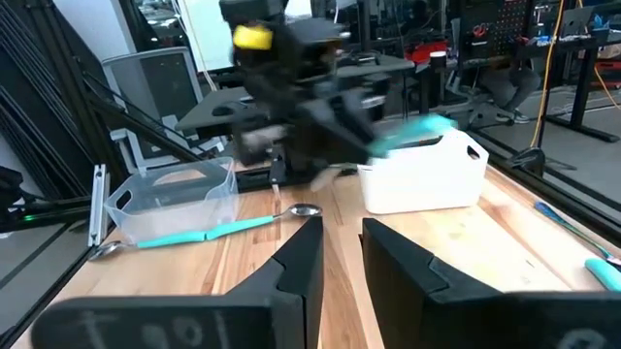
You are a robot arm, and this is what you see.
Measured from the camera, the farther of point (161, 217) and point (524, 28) is point (524, 28).
The estimated distance from point (590, 189) to point (504, 52) is 1.00 m.
Point (445, 108) sits 3.42 m from the camera.
Measured point to point, point (161, 217) and point (445, 108) are 3.45 m apart.
Point (504, 52) and point (420, 132) differ in depth, and the closer of them is point (420, 132).
